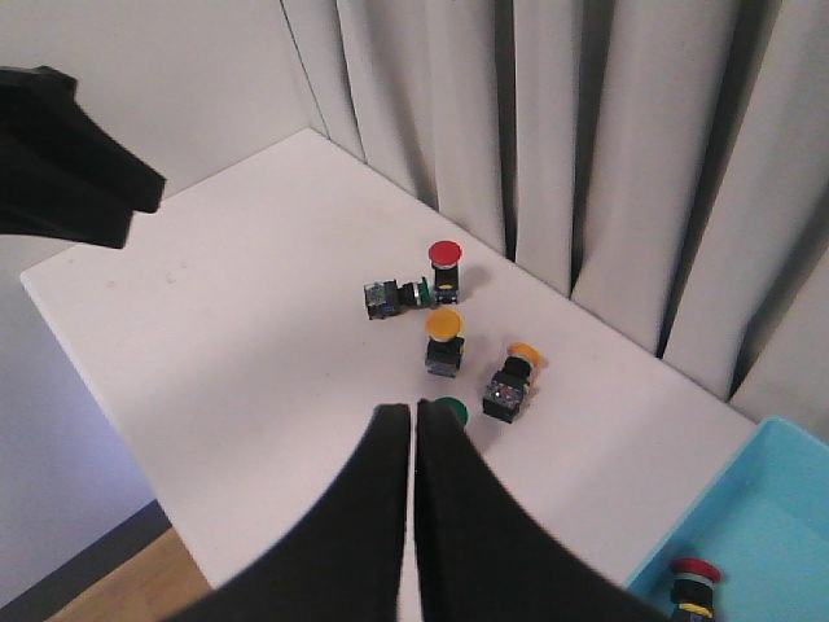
Question: How far away does the yellow button seen at x=444, y=323 sit from the point where this was shot? Answer in m.
Answer: ~0.667 metres

Question: I'm wondering whether the yellow button seen at x=444, y=323 is less wide than 0.075 metres.
Answer: yes

